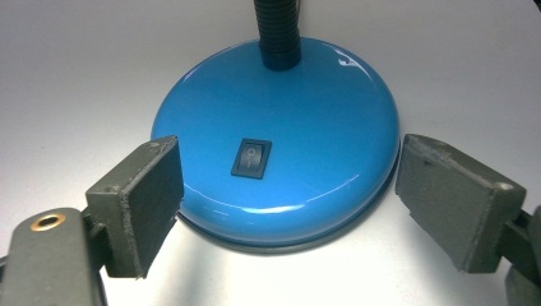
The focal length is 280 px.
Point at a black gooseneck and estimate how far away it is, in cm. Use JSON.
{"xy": [276, 32], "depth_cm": 15.1}
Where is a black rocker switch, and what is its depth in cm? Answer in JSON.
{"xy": [251, 157], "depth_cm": 13.5}
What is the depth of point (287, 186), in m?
0.126
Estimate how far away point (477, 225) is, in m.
0.067
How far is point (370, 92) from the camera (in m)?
0.151
